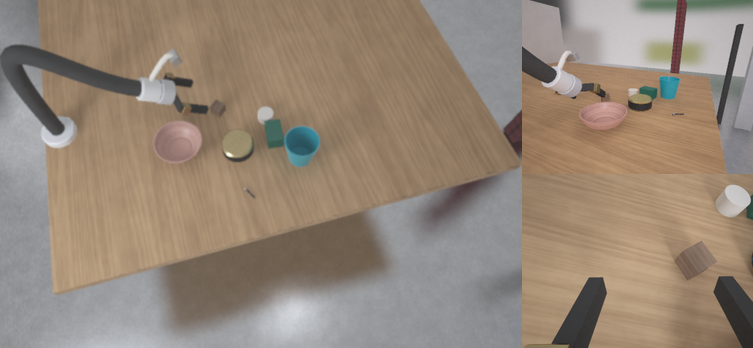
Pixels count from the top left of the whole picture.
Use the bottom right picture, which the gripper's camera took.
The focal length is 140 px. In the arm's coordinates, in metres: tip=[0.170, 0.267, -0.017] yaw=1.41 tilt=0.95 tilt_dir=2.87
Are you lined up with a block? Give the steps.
Block: at (695, 260)
Where the gripper would land, going straight down: (654, 290)
Error right in the image ≈ 0.041 m
Error up in the image ≈ 0.029 m
Image right, in the arm's axes = (cos(yaw), sin(yaw)) = (cos(1.41), sin(1.41)) = (0.160, 0.987)
Image up, in the arm's axes = (-sin(yaw), cos(yaw)) = (-0.987, 0.160)
Move = error right · image right + error up · image up = 0.041 · (0.160, 0.987) + 0.029 · (-0.987, 0.160) = (-0.022, 0.045) m
New position = tip + move = (0.170, 0.267) + (-0.022, 0.045) = (0.148, 0.312) m
Distance to move = √((-0.022)² + 0.045²) = 0.050 m
Lined up (within 0.02 m)? 0.050 ≥ 0.02, so no
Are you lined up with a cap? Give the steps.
Cap: at (732, 201)
Where the gripper would land, going straight down: (654, 290)
Error right in the image ≈ 0.116 m
Error up in the image ≈ 0.128 m
Image right, in the arm's axes = (cos(yaw), sin(yaw)) = (cos(1.41), sin(1.41)) = (0.160, 0.987)
Image up, in the arm's axes = (-sin(yaw), cos(yaw)) = (-0.987, 0.160)
Move = error right · image right + error up · image up = 0.116 · (0.160, 0.987) + 0.128 · (-0.987, 0.160) = (-0.108, 0.135) m
New position = tip + move = (0.170, 0.267) + (-0.108, 0.135) = (0.062, 0.402) m
Distance to move = √((-0.108)² + 0.135²) = 0.173 m
Lined up (within 0.02 m)? 0.173 ≥ 0.02, so no
